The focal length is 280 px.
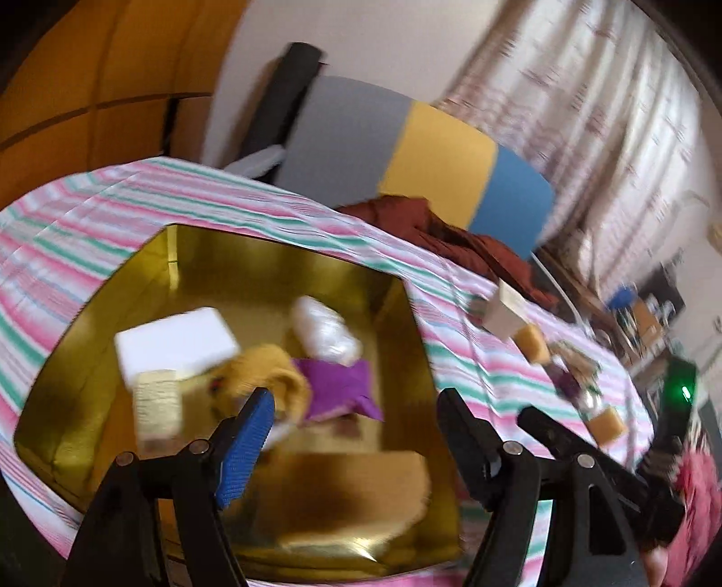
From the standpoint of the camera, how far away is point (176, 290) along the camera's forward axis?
23.5cm

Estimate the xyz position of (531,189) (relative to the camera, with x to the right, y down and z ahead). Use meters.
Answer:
(0.746, -0.529, 0.905)

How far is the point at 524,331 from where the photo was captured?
0.38m

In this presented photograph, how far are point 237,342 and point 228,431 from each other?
0.497ft

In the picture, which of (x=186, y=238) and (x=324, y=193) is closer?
(x=186, y=238)

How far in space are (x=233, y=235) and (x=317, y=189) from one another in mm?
751

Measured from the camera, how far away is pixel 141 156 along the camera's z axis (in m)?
0.62

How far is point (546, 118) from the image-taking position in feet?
2.62

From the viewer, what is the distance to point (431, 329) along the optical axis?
0.32 meters

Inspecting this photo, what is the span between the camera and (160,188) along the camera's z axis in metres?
0.36

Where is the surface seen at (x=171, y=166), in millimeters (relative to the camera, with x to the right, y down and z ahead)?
(-394, -321, 437)

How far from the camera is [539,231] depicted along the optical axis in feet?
3.24

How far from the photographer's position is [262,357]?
14.5 centimetres

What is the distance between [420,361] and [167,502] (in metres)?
0.21

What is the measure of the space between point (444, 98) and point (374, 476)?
1316 millimetres

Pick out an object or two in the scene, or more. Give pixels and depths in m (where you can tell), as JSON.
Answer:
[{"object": "fuzzy pink sleeve", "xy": [697, 488]}, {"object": "gold box", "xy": [397, 307], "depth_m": 0.281}]

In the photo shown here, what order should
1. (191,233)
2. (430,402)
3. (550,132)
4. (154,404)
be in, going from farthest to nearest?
(550,132), (191,233), (430,402), (154,404)

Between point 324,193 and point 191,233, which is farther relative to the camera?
point 324,193
